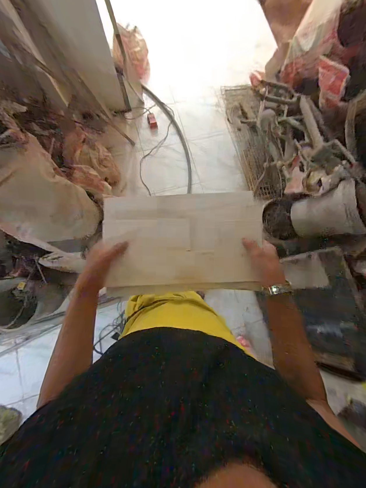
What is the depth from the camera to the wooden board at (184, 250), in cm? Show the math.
Opposite edges: (102, 240), (262, 233)
Actual size across the view ≈ 42.9 cm
Size in pixels = √((262 - 102)² + (240 - 233)²) = 160 px
Focal length ≈ 180 px
Distance = focal length · actual size / size in pixels = 180 · 42.9 / 160 = 48.3 cm
